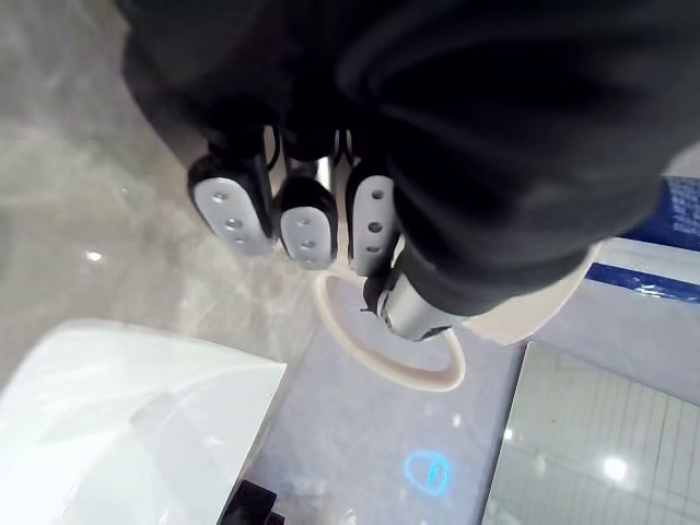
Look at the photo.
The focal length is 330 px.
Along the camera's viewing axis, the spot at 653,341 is 49.0 centimeters out.
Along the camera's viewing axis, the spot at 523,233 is 6.4 centimeters out.
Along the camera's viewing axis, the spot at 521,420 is 45.5 centimeters out.
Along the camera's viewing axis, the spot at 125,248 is 15.4 centimeters out.
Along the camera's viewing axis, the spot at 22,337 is 13.1 centimeters out.
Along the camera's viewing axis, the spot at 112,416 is 23.2 centimeters out.
